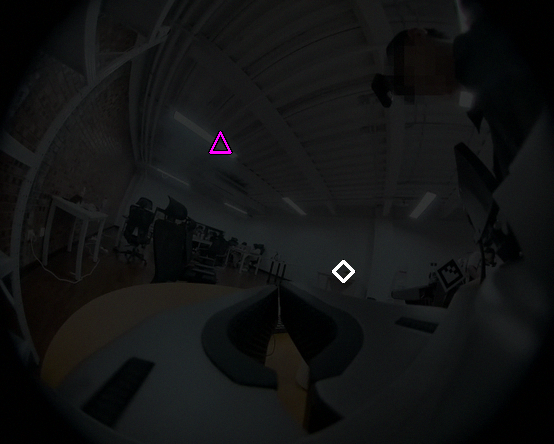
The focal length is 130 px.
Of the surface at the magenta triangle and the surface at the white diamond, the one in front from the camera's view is the surface at the magenta triangle.
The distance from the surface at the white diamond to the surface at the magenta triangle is 4.14 m.
